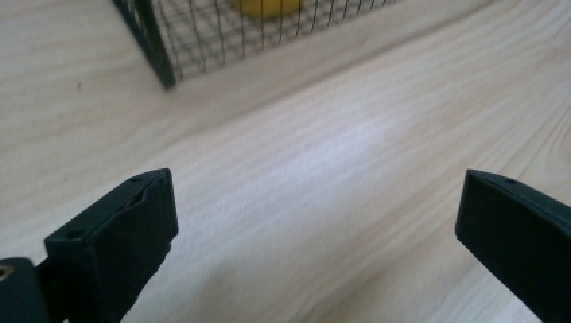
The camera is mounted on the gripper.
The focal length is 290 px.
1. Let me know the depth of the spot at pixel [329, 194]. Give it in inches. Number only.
5.5
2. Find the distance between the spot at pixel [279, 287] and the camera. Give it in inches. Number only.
4.6
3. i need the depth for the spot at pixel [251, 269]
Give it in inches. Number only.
4.7
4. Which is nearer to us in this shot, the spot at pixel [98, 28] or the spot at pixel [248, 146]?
spot at pixel [248, 146]
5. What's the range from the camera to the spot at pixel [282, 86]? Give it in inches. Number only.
6.8
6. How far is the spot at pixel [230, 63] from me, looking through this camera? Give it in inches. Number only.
7.1
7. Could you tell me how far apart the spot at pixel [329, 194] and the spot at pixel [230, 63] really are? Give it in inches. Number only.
4.0
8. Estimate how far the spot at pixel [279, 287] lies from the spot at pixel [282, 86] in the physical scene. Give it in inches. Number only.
4.3
